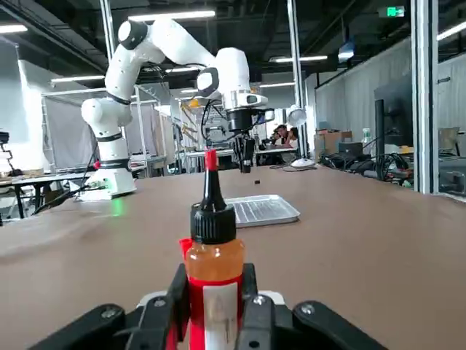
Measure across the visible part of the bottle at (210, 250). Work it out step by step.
Actual span ~ 2.5 cm
Endpoints: (188, 250), (243, 250)
Apparent span = 243 - 188 = 55 px
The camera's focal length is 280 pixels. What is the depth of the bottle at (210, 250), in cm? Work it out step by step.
Distance from the camera = focal length * actual span / apparent span = 280 * 2.5 / 55 = 12.7 cm
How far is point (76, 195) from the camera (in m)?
1.174
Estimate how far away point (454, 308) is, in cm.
27.7
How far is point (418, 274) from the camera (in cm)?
34.4
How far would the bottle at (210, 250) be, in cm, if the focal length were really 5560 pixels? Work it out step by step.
Distance from the camera = focal length * actual span / apparent span = 5560 * 2.5 / 55 = 252.7 cm
